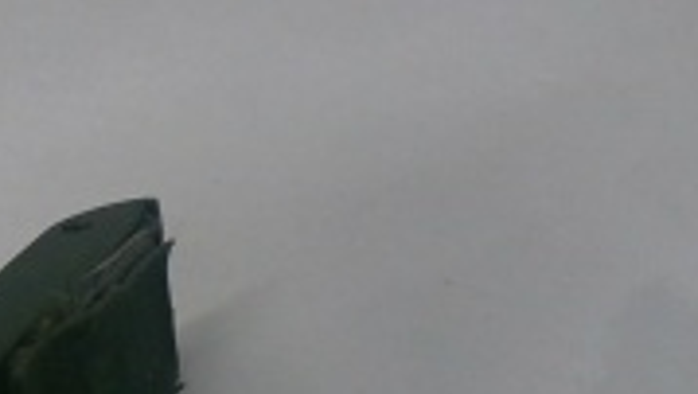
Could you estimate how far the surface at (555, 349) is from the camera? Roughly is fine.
It's about 4 in away.
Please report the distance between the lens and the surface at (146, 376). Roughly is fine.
I'd say 3 in.
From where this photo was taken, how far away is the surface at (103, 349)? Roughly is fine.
The surface at (103, 349) sits about 3 in away.
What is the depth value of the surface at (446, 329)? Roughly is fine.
I'd estimate 4 in.
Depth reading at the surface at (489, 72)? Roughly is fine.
5 in from the camera.
